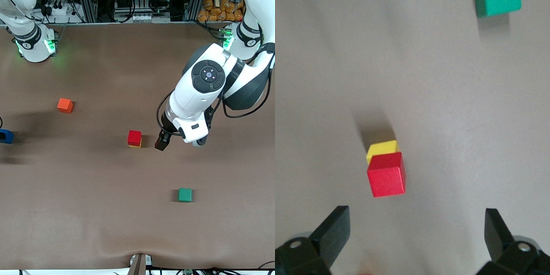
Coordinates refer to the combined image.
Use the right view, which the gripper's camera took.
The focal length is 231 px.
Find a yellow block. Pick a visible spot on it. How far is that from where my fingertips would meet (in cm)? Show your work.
Where the fingertips would meet: pixel (417, 221), depth ≈ 16.4 cm
Yellow block: pixel (381, 149), depth ≈ 39.8 cm
Forward = object depth − fingertip depth = 39.8 − 16.4 = 23.4 cm
Right of the fingertips ≈ -7.6 cm
Down from the fingertips ≈ -3.7 cm
Distance = √(forward² + right² + down²) = √(23.4² + (-7.6)² + (-3.7)²) = 24.9 cm
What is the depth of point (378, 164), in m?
0.348
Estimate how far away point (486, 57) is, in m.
0.381
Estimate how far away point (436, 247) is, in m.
0.534
